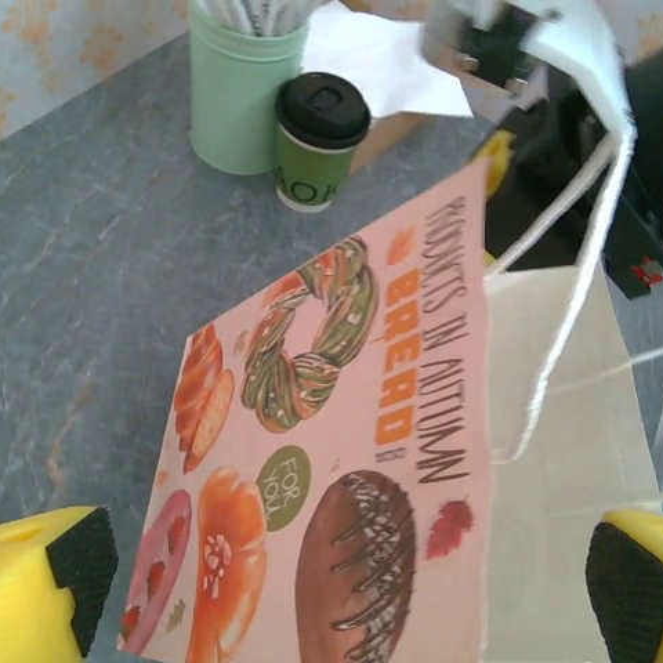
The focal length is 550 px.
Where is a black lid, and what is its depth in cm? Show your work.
Location: (321, 109)
Opposite edges: (276, 110), (369, 110)
Apparent span = 369 - 276 = 93 px
Actual span ~ 8.4 cm
Distance = focal length * actual span / apparent span = 550 * 8.4 / 93 = 49.7 cm
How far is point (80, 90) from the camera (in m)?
0.587
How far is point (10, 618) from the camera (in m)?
0.068
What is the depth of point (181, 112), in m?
0.608
